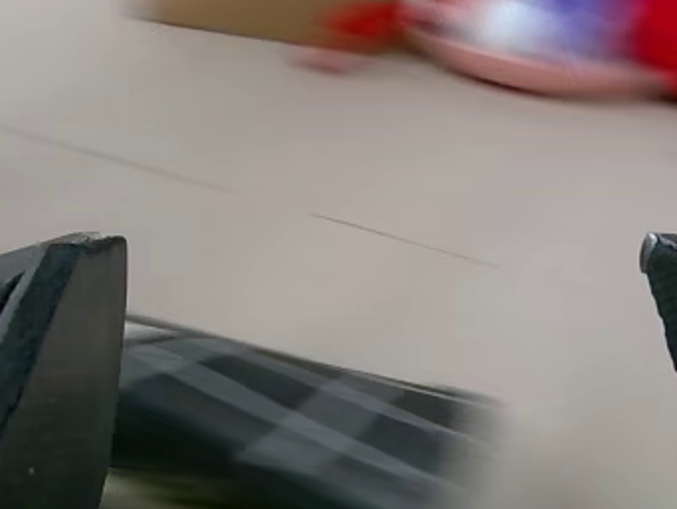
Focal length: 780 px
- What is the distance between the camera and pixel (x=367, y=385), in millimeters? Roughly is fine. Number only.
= 194
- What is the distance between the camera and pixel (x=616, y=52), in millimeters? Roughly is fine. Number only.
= 539
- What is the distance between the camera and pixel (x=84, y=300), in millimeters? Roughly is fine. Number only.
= 78
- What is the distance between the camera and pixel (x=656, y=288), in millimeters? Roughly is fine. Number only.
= 103
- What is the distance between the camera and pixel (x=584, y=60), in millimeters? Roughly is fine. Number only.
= 526
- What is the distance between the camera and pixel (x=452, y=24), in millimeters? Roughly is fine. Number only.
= 556
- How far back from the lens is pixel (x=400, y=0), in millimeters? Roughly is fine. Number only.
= 540
